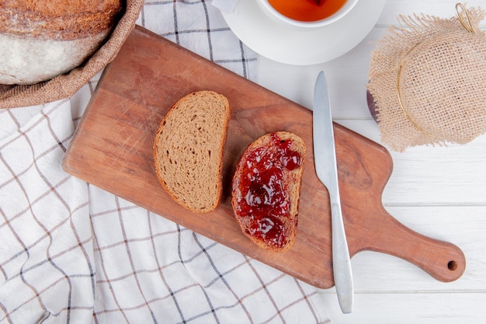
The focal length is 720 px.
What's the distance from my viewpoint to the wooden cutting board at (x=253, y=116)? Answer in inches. approx. 26.5in
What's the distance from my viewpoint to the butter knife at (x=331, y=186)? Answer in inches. approx. 26.5in
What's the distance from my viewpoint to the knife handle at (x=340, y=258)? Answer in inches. approx. 26.7in
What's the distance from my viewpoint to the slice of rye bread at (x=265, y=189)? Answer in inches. approx. 25.3in
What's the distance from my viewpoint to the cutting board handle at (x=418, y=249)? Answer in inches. approx. 27.3in
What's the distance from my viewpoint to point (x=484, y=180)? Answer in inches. approx. 28.1in
